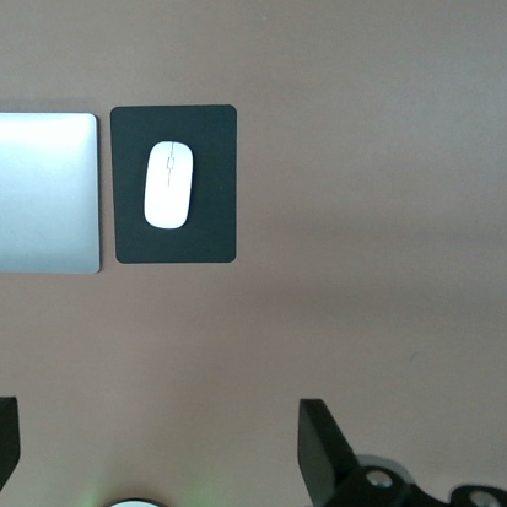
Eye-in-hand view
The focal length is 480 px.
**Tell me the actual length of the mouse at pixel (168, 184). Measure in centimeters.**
About 11.3 centimeters.

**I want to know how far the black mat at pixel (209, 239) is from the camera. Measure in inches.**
25.5 inches from the camera.

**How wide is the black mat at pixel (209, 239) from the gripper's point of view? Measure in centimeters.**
Roughly 16.3 centimeters.

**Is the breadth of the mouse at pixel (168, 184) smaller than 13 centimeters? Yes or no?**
yes

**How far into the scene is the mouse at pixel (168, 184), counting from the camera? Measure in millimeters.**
It's roughly 617 millimeters from the lens.

